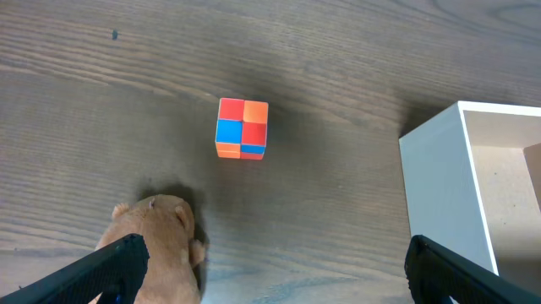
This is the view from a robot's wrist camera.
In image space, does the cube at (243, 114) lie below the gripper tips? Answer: no
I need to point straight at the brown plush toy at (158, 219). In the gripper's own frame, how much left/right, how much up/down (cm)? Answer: 9.0 centimeters to the left, then 7.1 centimeters down
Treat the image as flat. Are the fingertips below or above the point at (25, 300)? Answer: above
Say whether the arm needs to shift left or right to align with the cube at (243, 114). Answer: left
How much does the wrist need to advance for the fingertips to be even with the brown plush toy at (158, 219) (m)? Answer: 0.101 meters
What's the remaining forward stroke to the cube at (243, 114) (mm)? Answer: 195 millimeters
